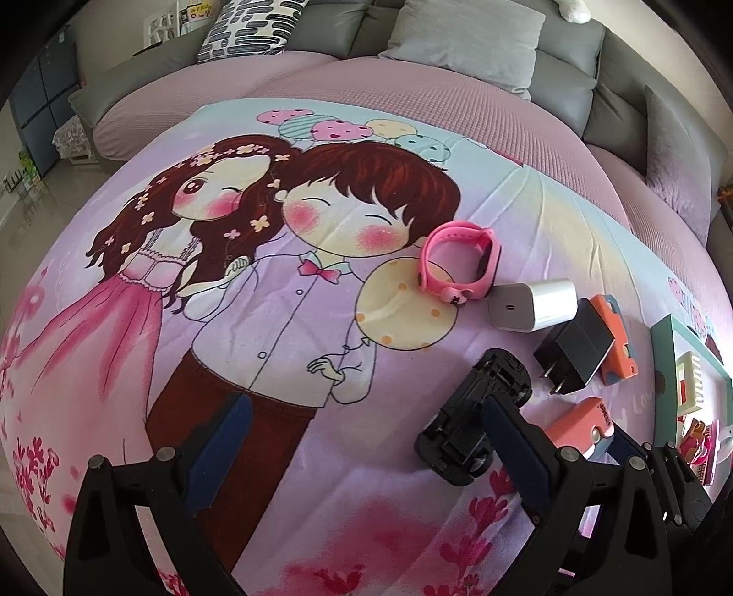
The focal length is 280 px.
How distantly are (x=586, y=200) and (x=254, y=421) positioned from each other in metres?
0.429

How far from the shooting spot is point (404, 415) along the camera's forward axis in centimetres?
13.3

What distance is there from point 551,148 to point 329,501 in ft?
1.769

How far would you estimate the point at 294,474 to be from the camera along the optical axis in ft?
0.374

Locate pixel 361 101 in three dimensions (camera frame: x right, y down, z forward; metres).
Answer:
(-0.005, -0.316, 0.327)

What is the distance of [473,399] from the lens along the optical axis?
0.118m

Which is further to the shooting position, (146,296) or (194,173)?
(194,173)

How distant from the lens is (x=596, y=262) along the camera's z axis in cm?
19.9

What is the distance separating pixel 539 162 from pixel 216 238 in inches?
16.23

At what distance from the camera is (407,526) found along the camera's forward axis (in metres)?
0.106

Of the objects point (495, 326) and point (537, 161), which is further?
point (537, 161)

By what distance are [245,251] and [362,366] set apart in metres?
0.105

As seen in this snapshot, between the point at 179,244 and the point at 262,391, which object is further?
the point at 179,244

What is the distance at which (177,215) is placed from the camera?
17.5 cm

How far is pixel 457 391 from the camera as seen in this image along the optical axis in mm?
121

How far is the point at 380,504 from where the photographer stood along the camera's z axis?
0.363ft

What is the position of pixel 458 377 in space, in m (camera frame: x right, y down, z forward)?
(0.050, 0.033, 0.145)

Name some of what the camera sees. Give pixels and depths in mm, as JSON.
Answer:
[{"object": "black charger", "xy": [575, 353], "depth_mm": 132}]
